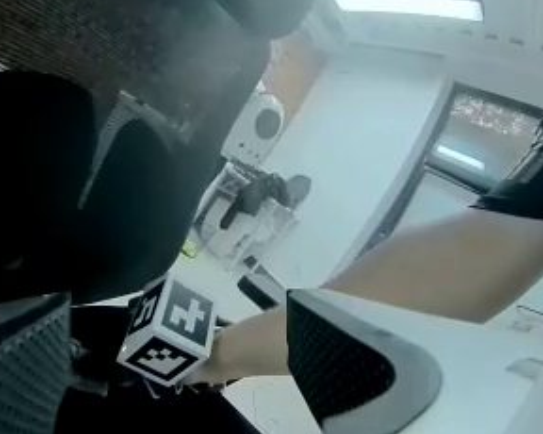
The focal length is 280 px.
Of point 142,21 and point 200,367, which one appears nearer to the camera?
point 142,21

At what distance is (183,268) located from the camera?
6.796ft

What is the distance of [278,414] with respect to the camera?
132.6cm

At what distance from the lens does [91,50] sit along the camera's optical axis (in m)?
0.197

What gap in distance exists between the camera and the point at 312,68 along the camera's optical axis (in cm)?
314.5

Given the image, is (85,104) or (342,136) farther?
(342,136)

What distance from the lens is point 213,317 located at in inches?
11.73

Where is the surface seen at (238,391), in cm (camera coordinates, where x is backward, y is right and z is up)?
(-130.0, -11.6, -83.1)

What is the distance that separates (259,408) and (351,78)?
3.106m

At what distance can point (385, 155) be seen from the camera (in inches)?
104.89

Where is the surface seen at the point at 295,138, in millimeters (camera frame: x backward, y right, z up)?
(-3223, 289, 875)

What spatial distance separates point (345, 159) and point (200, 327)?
278.1cm

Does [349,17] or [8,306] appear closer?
[8,306]

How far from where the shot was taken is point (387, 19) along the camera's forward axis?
2469 millimetres

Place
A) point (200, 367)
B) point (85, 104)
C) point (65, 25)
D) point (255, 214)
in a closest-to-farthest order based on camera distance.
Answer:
point (65, 25), point (85, 104), point (200, 367), point (255, 214)

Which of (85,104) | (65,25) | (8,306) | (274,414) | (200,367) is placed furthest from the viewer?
(274,414)

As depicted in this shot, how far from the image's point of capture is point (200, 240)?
2709 millimetres

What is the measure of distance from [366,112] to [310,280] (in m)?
1.736

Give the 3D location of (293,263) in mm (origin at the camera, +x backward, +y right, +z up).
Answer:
(-2874, 214, -447)

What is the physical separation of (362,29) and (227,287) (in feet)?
9.686

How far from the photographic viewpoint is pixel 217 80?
0.385 meters

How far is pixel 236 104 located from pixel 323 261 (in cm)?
242.5

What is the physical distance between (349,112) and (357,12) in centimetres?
104.4
